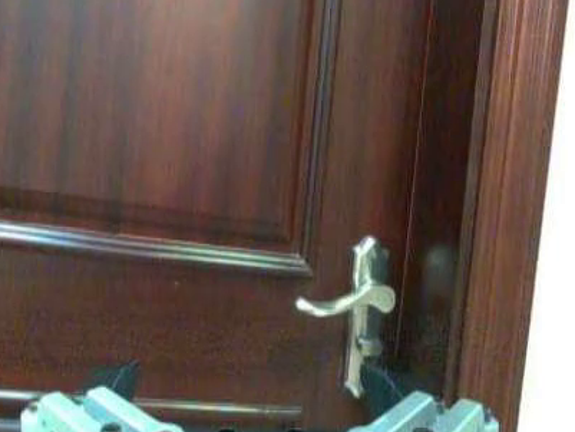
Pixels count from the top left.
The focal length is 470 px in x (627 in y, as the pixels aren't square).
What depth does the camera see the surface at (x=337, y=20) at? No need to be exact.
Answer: 0.54 m.
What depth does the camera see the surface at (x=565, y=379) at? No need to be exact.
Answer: 0.54 m.
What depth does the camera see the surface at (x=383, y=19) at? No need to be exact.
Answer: 0.56 m.
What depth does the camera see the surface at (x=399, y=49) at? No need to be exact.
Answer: 0.57 m.
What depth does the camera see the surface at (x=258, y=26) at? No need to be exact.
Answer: 0.52 m.
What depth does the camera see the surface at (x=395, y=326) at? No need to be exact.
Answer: 0.57 m.
